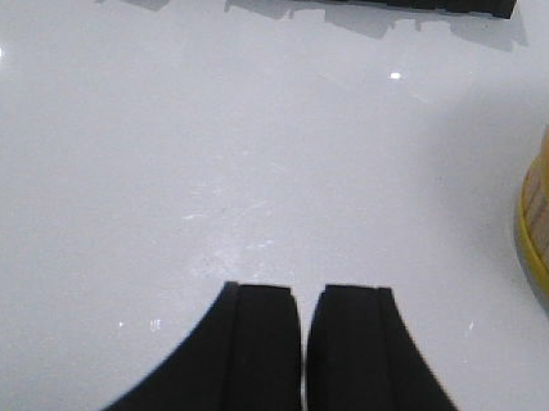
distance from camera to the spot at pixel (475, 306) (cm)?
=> approx. 39.2cm
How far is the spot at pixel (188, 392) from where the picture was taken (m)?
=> approx. 0.083m
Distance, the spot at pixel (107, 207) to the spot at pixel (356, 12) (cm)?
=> approx. 32.0cm
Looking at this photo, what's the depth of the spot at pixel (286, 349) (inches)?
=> approx. 3.8in
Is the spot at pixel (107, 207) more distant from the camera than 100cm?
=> no
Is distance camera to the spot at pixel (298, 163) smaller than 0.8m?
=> yes
